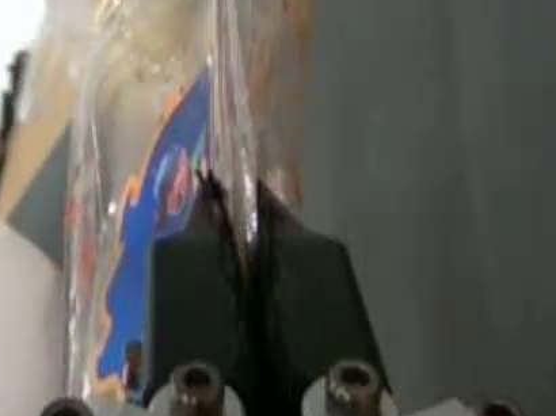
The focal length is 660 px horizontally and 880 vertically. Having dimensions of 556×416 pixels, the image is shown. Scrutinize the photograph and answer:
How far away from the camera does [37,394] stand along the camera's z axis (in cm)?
36.5

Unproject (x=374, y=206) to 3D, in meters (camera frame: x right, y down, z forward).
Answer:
(0.031, 0.000, 0.224)

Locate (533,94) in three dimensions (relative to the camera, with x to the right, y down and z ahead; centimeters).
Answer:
(6.7, -2.3, 18.9)

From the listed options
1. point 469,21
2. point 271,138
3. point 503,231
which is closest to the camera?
point 271,138

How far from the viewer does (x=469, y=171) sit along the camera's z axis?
0.199m

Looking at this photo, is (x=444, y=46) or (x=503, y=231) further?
(x=444, y=46)

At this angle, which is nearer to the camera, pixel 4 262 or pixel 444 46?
pixel 444 46

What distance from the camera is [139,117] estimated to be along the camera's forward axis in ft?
0.565

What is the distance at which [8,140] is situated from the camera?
0.836 m

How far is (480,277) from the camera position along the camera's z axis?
0.186m

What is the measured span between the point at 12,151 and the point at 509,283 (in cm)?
72.8

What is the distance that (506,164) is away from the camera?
0.190 meters

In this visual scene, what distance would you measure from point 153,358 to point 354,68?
17.0 centimetres

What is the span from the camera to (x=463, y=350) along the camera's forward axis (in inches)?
7.24

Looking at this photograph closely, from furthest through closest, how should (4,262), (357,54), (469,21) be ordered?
(4,262)
(357,54)
(469,21)

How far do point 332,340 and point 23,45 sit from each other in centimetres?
85.7

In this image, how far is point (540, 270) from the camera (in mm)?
174

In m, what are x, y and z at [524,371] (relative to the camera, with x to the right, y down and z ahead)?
(0.058, 0.030, 0.169)

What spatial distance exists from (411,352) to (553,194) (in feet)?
0.163

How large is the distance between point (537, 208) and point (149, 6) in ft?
0.355

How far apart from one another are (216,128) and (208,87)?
0.038 feet

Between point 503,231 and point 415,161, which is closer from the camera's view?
point 503,231

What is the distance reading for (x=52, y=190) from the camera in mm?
561
